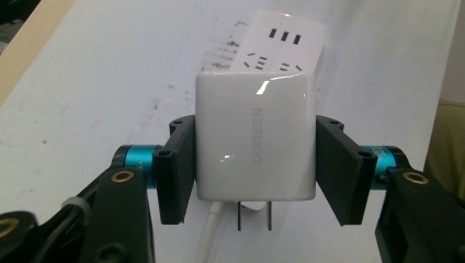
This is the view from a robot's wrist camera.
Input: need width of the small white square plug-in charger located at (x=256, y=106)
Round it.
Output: 5 cm
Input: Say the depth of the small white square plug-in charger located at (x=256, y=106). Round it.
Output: 9 cm
